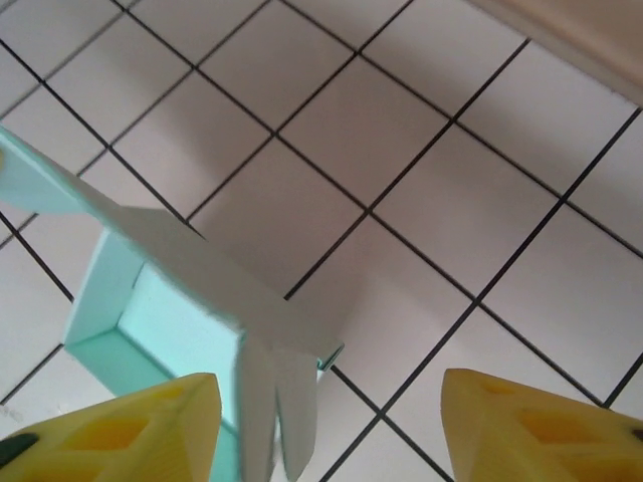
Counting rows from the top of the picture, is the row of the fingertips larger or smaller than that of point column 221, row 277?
Larger.
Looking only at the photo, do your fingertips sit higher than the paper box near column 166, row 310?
No.
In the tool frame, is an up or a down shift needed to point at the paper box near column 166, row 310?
Down.
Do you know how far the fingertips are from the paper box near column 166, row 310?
About 8.4 in.
